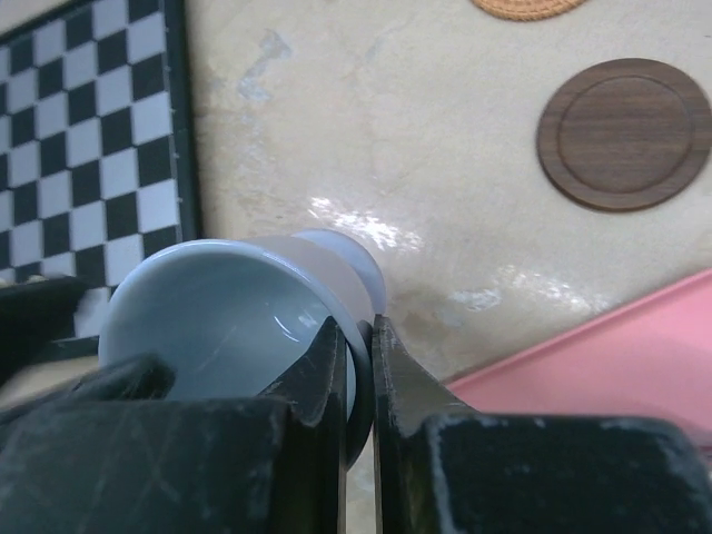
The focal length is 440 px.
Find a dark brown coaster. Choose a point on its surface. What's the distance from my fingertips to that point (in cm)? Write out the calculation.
Where the fingertips would meet: at (360, 326), depth ≈ 14.9 cm
Dark brown coaster: at (624, 141), depth ≈ 24.6 cm
Ahead = object depth - fingertip depth = 24.6 - 14.9 = 9.7 cm
Right of the fingertips ≈ 14.9 cm
Down from the fingertips ≈ -9.3 cm
Straight-line distance = √(ahead² + right² + down²) = √(9.7² + 14.9² + (-9.3)²) = 20.1 cm
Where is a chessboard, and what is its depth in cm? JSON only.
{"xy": [100, 184], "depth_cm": 35.2}
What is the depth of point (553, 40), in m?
0.269
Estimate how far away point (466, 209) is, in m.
0.277
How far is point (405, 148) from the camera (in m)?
0.294
